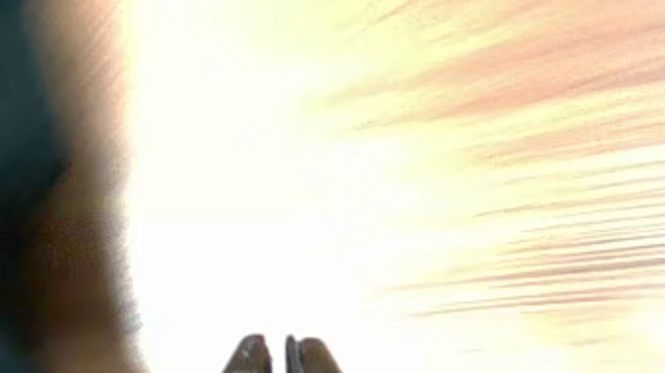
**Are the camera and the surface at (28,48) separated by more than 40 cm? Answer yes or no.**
No

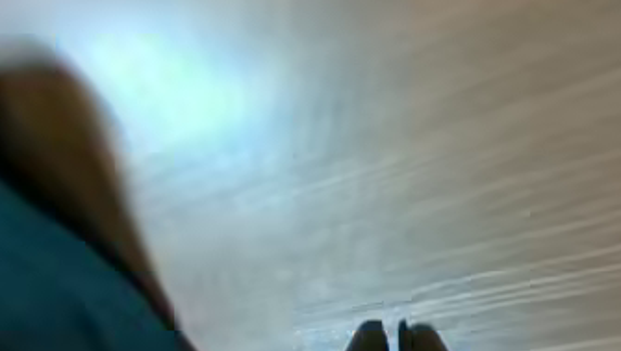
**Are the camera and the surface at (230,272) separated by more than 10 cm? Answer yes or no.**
Yes

